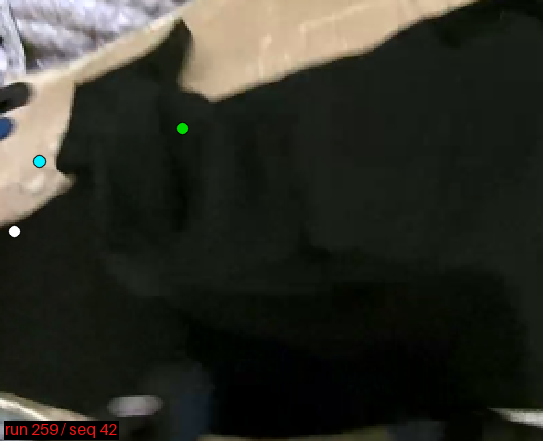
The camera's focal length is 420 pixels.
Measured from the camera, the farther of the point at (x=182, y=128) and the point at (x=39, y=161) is the point at (x=39, y=161).
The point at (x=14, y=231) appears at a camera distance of 345 mm.
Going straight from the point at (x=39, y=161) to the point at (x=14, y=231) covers 107 mm.
